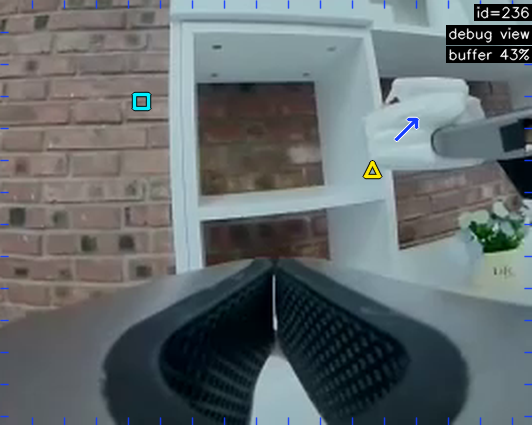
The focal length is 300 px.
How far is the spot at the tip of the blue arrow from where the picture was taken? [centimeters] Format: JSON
{"answer_cm": 23.0}
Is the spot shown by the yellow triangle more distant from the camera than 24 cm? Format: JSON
{"answer": true}
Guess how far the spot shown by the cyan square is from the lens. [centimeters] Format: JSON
{"answer_cm": 60.3}
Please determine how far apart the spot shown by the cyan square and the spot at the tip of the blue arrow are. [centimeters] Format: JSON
{"answer_cm": 57.7}
